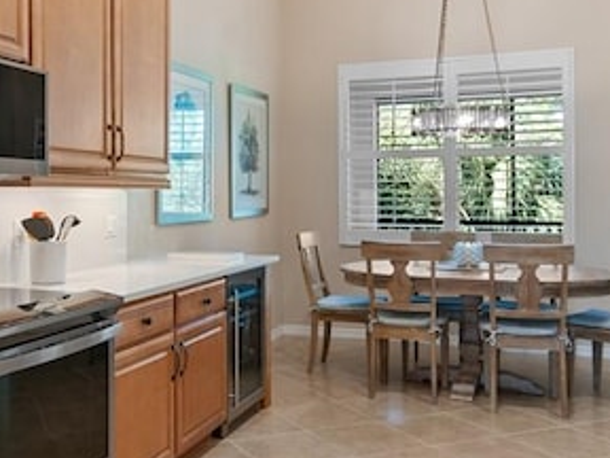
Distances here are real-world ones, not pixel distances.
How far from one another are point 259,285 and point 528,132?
3.02 m

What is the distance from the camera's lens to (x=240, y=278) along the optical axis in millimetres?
3917

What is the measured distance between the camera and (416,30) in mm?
6366

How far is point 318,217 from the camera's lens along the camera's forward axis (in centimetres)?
664

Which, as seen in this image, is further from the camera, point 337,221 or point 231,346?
point 337,221

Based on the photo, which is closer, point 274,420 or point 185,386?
point 185,386

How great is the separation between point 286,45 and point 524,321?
3.30 meters

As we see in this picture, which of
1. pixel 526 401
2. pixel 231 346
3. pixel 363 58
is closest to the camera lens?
pixel 231 346

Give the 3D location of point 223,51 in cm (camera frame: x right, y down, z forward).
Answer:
(-61, -131, 547)

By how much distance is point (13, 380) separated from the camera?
6.63ft

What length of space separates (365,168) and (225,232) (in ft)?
5.24

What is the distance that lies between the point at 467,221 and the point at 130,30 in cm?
369

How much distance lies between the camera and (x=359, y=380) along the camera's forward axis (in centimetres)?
517

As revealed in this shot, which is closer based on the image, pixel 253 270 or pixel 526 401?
pixel 253 270

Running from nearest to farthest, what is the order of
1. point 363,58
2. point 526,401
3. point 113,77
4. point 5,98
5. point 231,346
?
point 5,98
point 113,77
point 231,346
point 526,401
point 363,58

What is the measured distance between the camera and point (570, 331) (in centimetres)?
474

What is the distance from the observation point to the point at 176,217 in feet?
15.1

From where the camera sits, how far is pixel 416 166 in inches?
253

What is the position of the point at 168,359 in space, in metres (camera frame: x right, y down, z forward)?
(-0.59, 0.56, 3.12)

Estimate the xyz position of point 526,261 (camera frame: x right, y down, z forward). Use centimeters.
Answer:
(124, 19, 445)

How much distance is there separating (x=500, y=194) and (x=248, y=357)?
2.99 m

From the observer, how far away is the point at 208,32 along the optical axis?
17.1ft

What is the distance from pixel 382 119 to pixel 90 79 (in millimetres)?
3803
